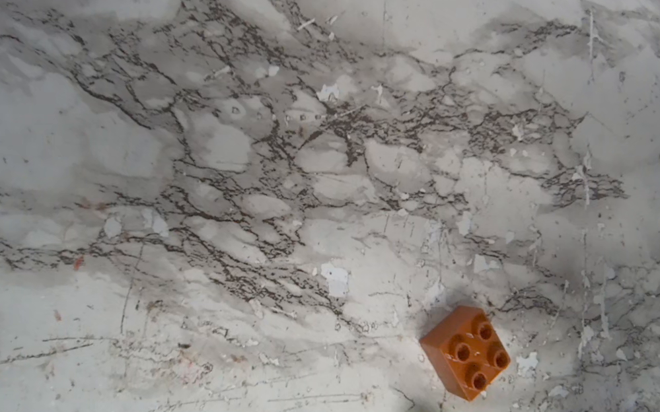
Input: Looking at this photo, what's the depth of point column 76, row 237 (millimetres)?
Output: about 184 millimetres
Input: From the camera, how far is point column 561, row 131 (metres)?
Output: about 0.279 metres
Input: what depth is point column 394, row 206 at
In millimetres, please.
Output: about 237 millimetres
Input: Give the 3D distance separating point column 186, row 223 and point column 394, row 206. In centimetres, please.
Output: about 10.6 centimetres
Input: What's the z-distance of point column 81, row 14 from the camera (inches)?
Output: about 7.6 inches
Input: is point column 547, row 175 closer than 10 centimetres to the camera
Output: nope
